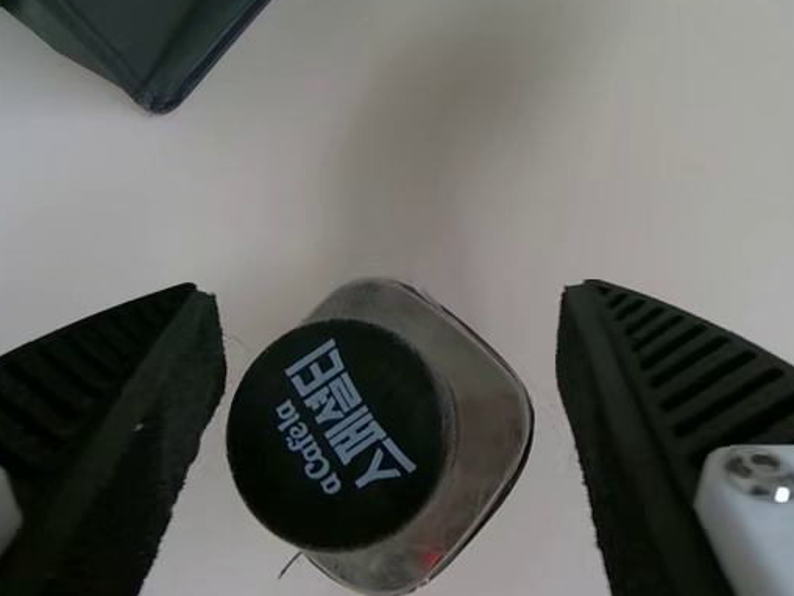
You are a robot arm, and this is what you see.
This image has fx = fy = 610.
Q1. With the gripper opened to 9 centimeters, will the black cap fit between the fingers?
A1. yes

